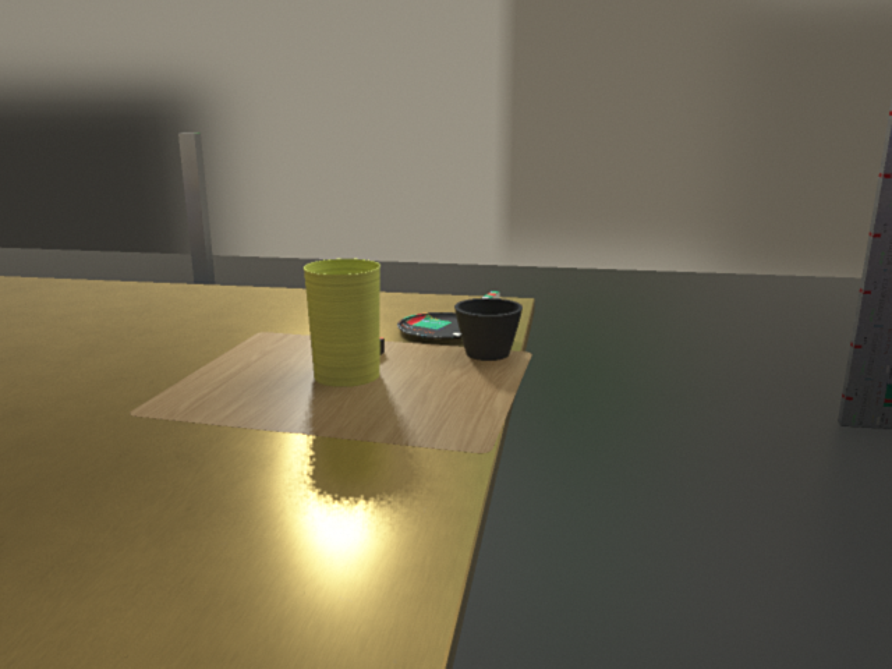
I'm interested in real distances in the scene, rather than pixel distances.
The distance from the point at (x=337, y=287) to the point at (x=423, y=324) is 315 mm.
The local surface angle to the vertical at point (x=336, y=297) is 2 degrees.
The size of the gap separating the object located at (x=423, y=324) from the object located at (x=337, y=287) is 122 mm.
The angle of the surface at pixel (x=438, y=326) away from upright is 90 degrees.
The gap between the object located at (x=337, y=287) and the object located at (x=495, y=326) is 115 mm.
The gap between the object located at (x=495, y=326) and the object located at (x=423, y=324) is 31 mm.
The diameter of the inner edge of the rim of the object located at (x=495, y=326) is 86 mm.
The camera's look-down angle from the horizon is 18 degrees.
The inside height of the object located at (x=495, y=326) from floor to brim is 63 mm.
